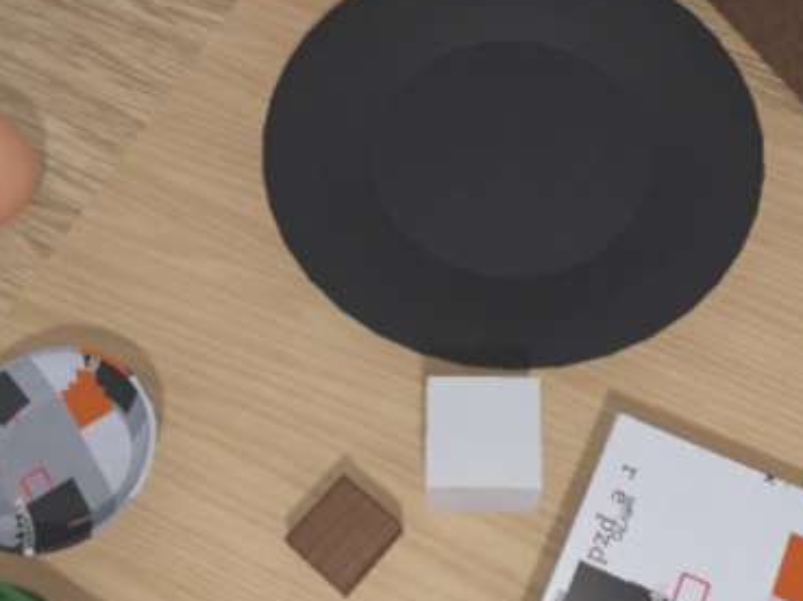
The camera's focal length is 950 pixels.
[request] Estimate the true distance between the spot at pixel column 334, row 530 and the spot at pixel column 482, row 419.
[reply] 7.1 centimeters
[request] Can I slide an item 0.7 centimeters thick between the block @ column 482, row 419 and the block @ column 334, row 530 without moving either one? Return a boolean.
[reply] True
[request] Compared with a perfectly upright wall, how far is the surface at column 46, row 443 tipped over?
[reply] 90°
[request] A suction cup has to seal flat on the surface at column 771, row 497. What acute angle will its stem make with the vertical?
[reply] 0°
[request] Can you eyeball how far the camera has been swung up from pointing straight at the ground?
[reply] 25°
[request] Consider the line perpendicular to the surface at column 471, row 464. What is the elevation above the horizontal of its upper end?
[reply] 90°
